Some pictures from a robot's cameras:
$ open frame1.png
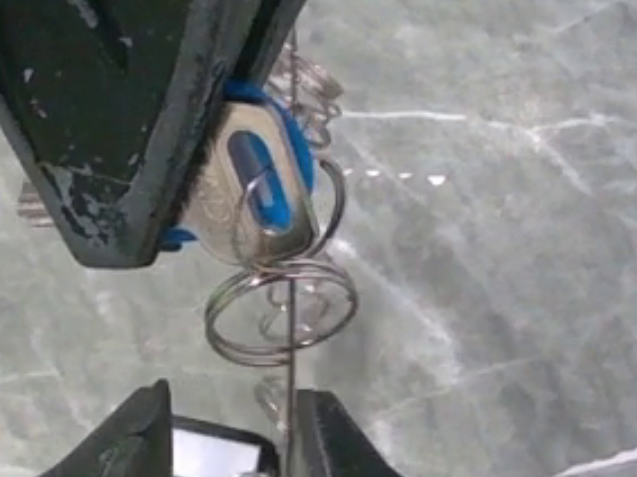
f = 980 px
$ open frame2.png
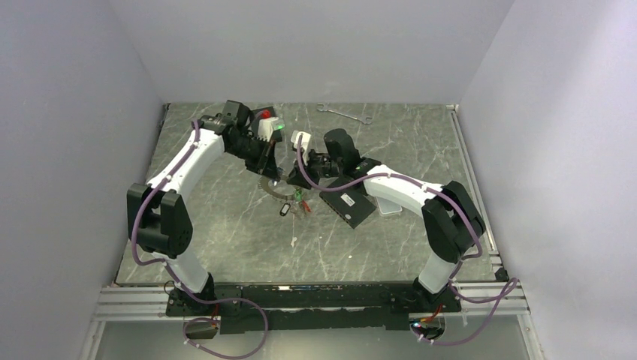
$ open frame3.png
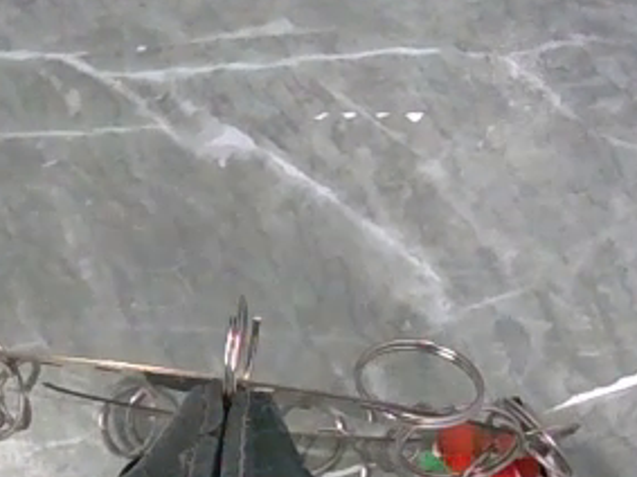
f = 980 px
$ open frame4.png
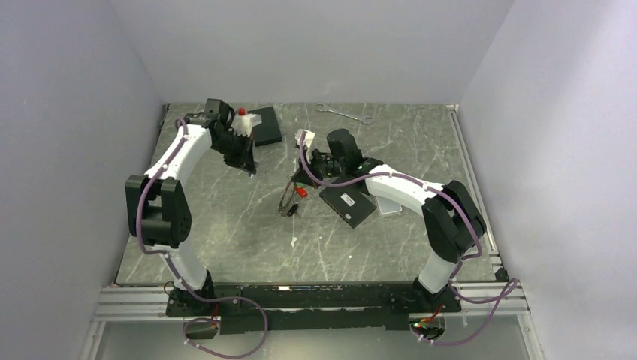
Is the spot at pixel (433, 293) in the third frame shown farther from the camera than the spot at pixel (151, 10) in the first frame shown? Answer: Yes
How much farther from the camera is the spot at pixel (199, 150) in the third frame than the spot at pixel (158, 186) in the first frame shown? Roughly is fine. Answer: 8 in
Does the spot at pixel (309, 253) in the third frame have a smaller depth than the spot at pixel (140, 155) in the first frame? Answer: No
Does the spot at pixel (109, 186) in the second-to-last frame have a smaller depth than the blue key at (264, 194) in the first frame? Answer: No
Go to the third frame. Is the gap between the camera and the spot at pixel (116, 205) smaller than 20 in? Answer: Yes
